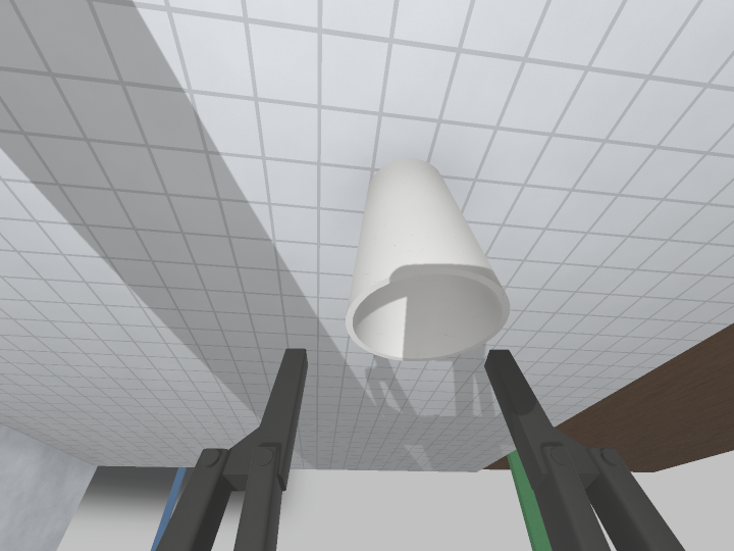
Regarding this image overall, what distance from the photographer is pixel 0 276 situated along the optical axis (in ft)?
0.840

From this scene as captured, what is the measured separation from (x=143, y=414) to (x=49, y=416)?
0.484 feet

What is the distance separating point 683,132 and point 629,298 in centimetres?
15.9

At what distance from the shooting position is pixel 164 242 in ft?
0.757

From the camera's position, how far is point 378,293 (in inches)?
6.88

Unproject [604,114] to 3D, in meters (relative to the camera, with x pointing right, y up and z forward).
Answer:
(0.124, 0.084, 0.167)

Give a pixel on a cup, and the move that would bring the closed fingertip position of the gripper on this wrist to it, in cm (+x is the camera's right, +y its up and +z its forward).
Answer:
[420,245], offset (0.8, 4.5, -0.7)

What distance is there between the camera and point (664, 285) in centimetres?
27.1

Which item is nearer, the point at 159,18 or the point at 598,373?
the point at 159,18

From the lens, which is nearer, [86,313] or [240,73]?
[240,73]

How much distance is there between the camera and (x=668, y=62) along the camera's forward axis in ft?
0.493

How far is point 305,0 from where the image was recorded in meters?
0.133

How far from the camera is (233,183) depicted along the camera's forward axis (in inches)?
7.70

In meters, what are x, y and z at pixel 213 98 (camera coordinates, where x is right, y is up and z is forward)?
(-0.077, 0.089, 0.160)

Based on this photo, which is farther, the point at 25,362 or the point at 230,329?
the point at 25,362

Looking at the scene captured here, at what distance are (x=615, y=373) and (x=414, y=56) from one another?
0.441m

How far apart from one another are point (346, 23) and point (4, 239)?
0.909 feet

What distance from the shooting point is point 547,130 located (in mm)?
173
